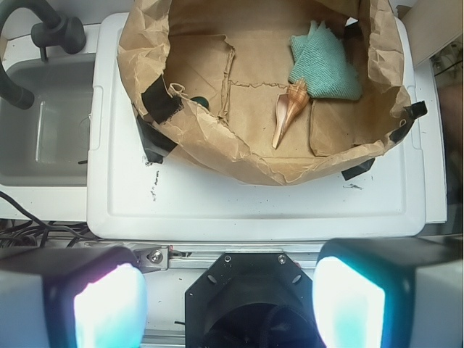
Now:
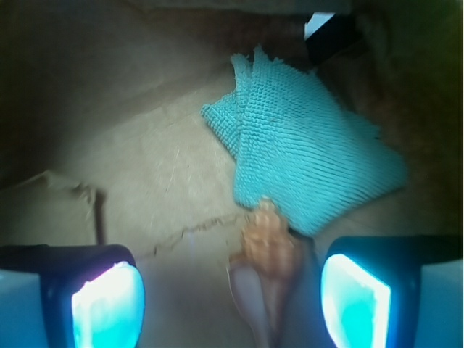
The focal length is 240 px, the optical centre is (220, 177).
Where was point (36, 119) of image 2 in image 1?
[221, 13]
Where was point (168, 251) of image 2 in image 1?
[254, 87]
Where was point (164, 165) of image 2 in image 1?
[264, 55]
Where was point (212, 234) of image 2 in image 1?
[273, 88]
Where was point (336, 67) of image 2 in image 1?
[351, 43]
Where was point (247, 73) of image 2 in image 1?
[314, 29]
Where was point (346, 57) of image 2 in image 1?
[357, 41]
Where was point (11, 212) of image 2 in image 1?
[191, 47]
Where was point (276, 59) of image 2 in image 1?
[328, 29]
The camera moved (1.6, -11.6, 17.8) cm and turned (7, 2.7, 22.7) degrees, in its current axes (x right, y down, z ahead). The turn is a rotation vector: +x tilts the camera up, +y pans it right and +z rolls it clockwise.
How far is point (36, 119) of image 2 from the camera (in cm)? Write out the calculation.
Match in image 1: (221, 13)
Lens distortion: too large to triangulate
Depth by eye ≈ 12.0 cm
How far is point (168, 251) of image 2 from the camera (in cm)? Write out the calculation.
Match in image 1: (254, 87)
Lens distortion: small
Corrected for the turn = (254, 87) rotated by (-7, -2.7, -22.7) degrees = (212, 115)
Shift in y = 115 - 251 = -136 px
Pixels from centre = 115 - 177 = -62 px
Depth = (focal length · move down - pixels from centre · move ahead) / shift = (240 · (-11.6) - (-62) · 17.8) / (-136) = (-2784 - (-1103.6)) / (-136) = -1680.4 / (-136) = 12.4 cm
